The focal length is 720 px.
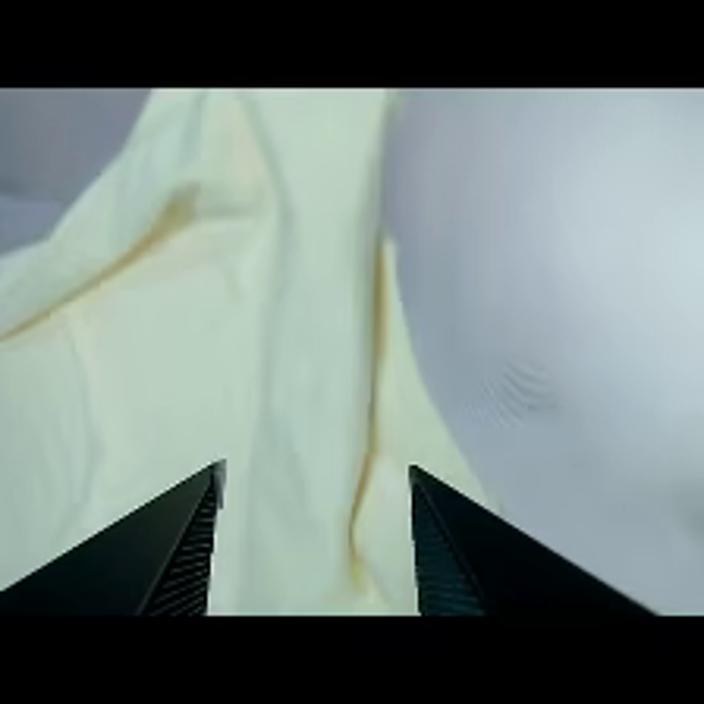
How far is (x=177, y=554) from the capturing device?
0.13 meters

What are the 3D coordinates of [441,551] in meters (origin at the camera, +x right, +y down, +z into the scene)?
(0.026, 0.031, 0.139)

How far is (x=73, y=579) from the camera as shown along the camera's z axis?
10.9 centimetres

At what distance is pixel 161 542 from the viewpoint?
4.92 inches

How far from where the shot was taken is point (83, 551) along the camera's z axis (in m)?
0.12

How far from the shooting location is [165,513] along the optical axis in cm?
13.7

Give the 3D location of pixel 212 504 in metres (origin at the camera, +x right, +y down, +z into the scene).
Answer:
(-0.020, 0.024, 0.155)

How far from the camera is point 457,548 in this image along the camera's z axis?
0.13 metres

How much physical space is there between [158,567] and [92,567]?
0.01 meters

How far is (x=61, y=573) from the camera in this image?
0.11m

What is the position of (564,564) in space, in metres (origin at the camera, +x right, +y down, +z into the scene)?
(0.043, 0.028, 0.119)

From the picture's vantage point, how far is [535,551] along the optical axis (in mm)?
123

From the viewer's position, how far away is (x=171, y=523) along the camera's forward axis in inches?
5.23
